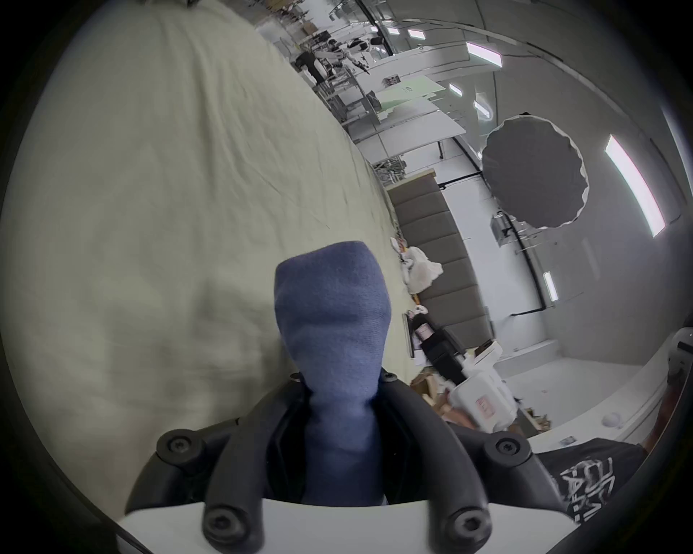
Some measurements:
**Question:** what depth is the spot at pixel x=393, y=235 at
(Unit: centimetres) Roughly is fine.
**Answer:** 99 centimetres

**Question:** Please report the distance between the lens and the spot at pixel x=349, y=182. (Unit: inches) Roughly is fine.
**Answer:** 24 inches

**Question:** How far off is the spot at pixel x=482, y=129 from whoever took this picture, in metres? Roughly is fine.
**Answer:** 4.72 metres

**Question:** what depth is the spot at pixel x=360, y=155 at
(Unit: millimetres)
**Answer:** 987 millimetres

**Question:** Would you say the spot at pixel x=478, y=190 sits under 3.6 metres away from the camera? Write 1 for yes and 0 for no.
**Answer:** 0

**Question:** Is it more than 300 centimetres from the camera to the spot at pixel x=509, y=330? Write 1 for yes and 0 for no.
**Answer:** 1

